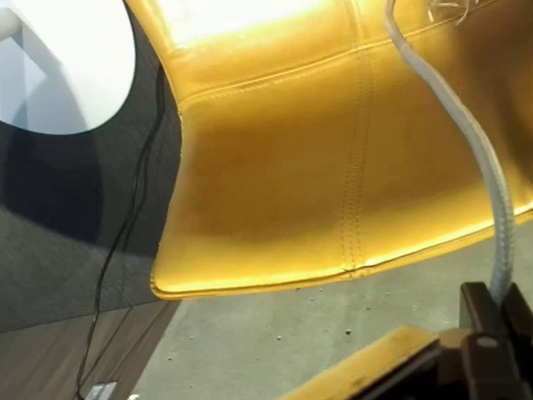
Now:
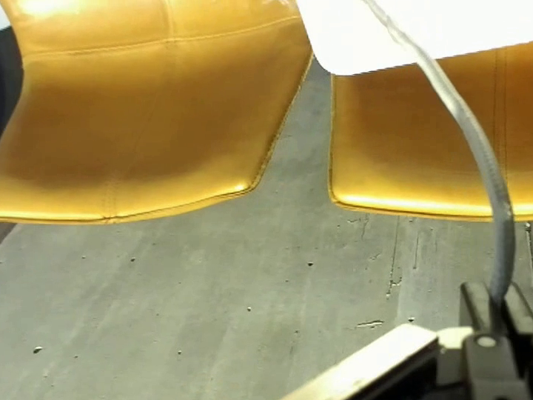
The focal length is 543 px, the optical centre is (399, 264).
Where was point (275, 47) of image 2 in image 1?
[517, 19]
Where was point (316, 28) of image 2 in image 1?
out of view
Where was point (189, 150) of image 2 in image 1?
[452, 161]
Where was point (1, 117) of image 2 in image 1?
[99, 216]
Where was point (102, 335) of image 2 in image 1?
out of view
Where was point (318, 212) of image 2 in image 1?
out of view
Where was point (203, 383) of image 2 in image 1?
out of view
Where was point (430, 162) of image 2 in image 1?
out of view
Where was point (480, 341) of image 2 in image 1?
on the gripper
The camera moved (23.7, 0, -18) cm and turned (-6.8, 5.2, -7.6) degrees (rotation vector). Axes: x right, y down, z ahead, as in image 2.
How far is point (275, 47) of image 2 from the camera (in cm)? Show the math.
Match in image 1: (517, 19)
Lens distortion: small
With the camera's turn undone = (517, 19) rotated by (6.8, -5.2, 7.6) degrees = (509, -42)
Disparity in x = 509 − 275 = 234 px
Pixels from centre = 509 − 399 = 110 px
Depth = (focal length × move right − pixels from centre × move ahead) / disparity = (543 × 23.7 − 110 × (-18)) / 234 = (12869.1 − (-1980)) / 234 = 14849.1 / 234 = 63.5 cm
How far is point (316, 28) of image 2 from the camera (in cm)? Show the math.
Match in image 1: out of view, so can't triangulate
Depth by eye ≈ 50.9 cm
